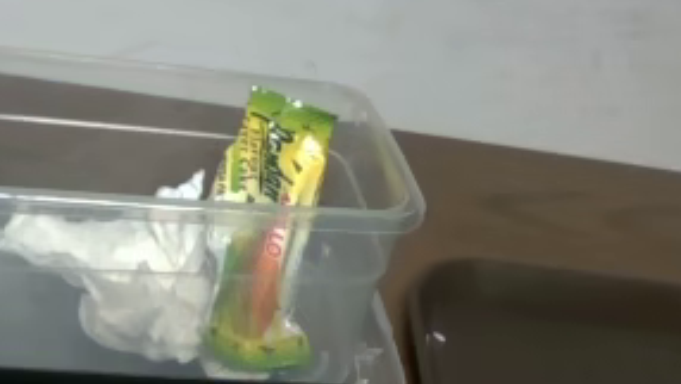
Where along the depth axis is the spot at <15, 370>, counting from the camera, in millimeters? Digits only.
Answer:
268
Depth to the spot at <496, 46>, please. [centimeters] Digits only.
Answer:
60.0
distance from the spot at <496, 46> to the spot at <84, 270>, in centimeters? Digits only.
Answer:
40.5
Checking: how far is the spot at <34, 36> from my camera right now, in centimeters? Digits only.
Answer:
58.3
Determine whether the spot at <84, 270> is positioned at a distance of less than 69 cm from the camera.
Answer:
yes
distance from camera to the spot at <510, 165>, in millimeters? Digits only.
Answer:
604
